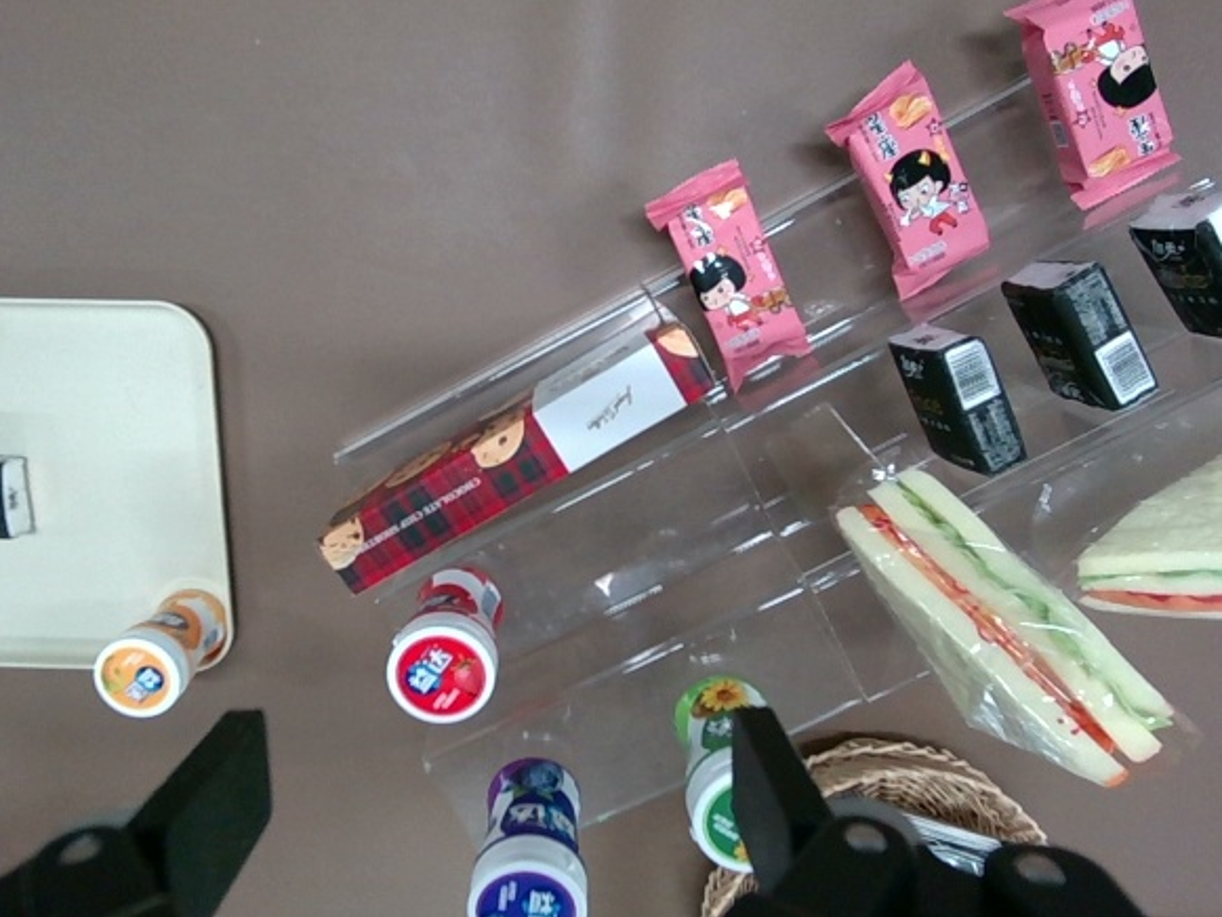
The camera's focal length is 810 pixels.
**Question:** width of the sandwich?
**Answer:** 67 mm

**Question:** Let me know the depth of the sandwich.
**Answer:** 351 mm

